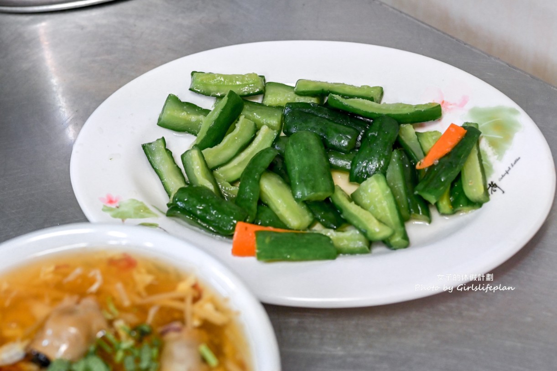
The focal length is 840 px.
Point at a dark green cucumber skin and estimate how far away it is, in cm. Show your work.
Location: (395, 114)
Edge pixels: (327, 103), (440, 116)
Size in pixels = sqrt((440 - 327)^2 + (116 - 103)^2) = 114 px
True size: about 6.4 cm
Distance = focal length * true size / size in pixels = 840 * 6.4 / 114 = 47.2 cm
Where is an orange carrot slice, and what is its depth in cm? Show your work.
Location: (248, 238)
Edge pixels: (232, 246), (289, 229)
Size in pixels = sqrt((289 - 232)^2 + (246 - 229)^2) = 59 px
True size: about 2.8 cm
Distance = focal length * true size / size in pixels = 840 * 2.8 / 59 = 39.9 cm
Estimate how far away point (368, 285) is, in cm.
37.7
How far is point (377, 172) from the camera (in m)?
0.441
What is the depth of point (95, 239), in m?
0.354
